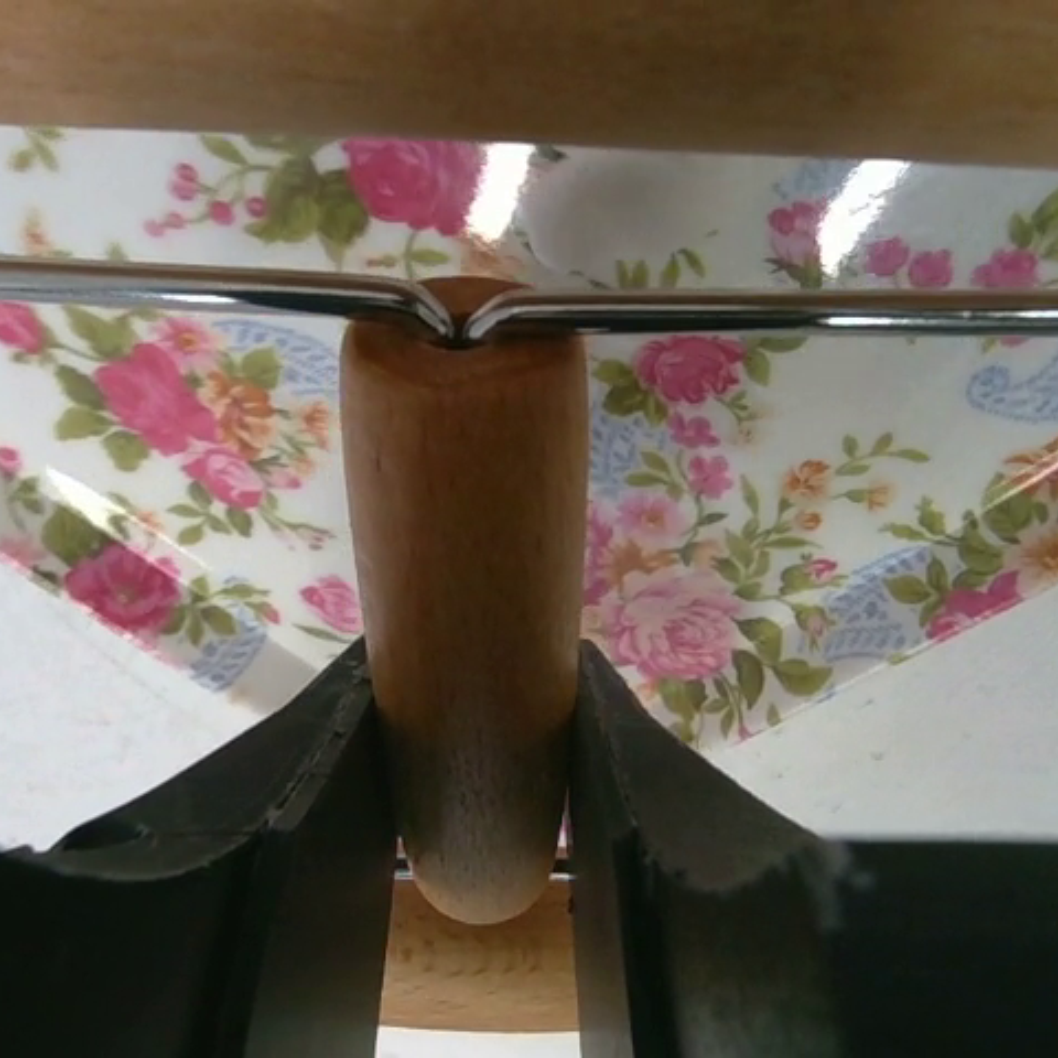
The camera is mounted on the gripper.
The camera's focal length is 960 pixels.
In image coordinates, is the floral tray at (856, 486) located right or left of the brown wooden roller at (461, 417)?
right

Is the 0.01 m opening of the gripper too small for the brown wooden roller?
yes

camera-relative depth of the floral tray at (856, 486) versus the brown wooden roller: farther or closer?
farther

